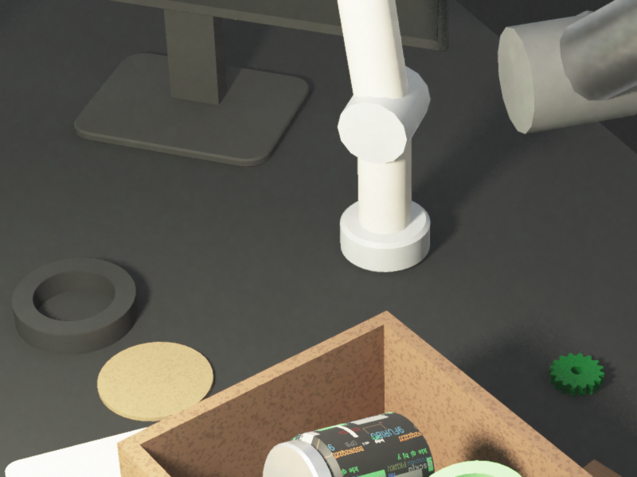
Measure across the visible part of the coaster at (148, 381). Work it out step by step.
Actual span ≈ 10.2 cm
Endpoints: (104, 403), (203, 356)
Span in pixels = √((203 − 104)² + (403 − 356)²) = 110 px
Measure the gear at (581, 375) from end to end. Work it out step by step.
Actual span ≈ 4.7 cm
Endpoints: (549, 375), (603, 375)
Span in pixels = 603 − 549 = 54 px
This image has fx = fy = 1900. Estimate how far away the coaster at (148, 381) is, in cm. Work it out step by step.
Depth = focal length × actual span / span in pixels = 1900 × 10.2 / 110 = 176.2 cm
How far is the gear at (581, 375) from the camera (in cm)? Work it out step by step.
Depth = focal length × actual span / span in pixels = 1900 × 4.7 / 54 = 165.4 cm
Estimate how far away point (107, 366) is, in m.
1.700
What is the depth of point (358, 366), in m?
1.560
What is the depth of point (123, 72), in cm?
209.0
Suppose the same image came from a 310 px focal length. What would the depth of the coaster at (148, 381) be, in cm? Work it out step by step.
Depth = focal length × actual span / span in pixels = 310 × 10.2 / 110 = 28.7 cm
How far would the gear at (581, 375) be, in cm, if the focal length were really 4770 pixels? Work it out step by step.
Depth = focal length × actual span / span in pixels = 4770 × 4.7 / 54 = 415.2 cm
